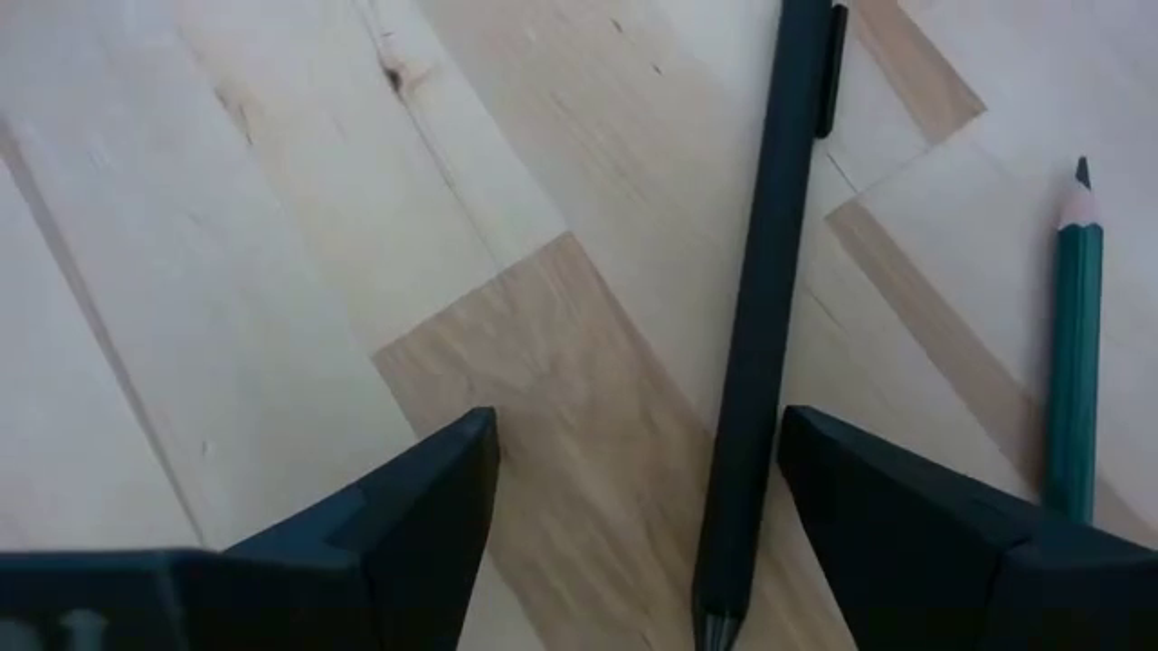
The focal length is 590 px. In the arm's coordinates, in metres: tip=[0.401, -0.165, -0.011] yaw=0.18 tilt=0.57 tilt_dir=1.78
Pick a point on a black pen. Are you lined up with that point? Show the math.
Black pen: pixel (760, 326)
Where the gripper would land: (639, 433)
Offset right in the picture ~ 0.020 m
Offset up in the picture ~ 0.018 m
Picture right, in the arm's axes = (cos(yaw), sin(yaw)) = (cos(0.18), sin(0.18)) = (0.984, 0.179)
Picture up, in the arm's axes = (-sin(yaw), cos(yaw)) = (-0.179, 0.984)
Move = offset right * picture right + offset up * picture up = 0.020 * (0.984, 0.179) + 0.018 * (-0.179, 0.984) = (0.016, 0.021) m
Goal = tip + move = (0.401, -0.165) + (0.016, 0.021) = (0.417, -0.144) m
Length of the move = sqrt(0.016**2 + 0.021**2) = 0.026 m
Lined up (within 0.02 m)? 0.026 >= 0.02, so no
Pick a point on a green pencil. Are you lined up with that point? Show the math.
Green pencil: pixel (1077, 344)
Where the gripper would land: (639, 433)
Offset right in the picture ~ 0.076 m
Offset up in the picture ~ 0.014 m
Picture right, in the arm's axes = (cos(yaw), sin(yaw)) = (cos(0.18), sin(0.18)) = (0.984, 0.179)
Picture up, in the arm's axes = (-sin(yaw), cos(yaw)) = (-0.179, 0.984)
Move = offset right * picture right + offset up * picture up = 0.076 * (0.984, 0.179) + 0.014 * (-0.179, 0.984) = (0.072, 0.027) m
Goal = tip + move = (0.401, -0.165) + (0.072, 0.027) = (0.473, -0.138) m
Length of the move = sqrt(0.072**2 + 0.027**2) = 0.077 m
Lined up (within 0.02 m)? 0.077 >= 0.02, so no
